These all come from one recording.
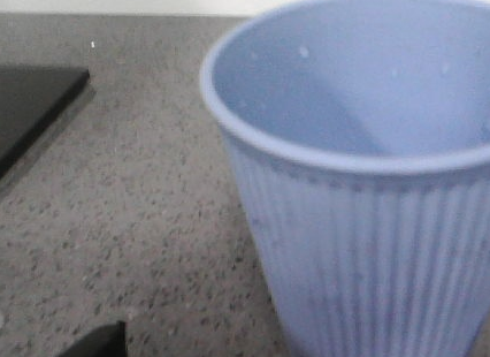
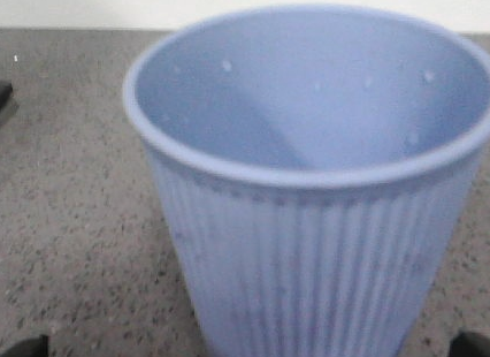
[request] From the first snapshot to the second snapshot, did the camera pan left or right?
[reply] right
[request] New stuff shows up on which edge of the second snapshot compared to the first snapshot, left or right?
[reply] right
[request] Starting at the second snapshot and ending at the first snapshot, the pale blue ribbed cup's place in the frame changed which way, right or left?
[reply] right
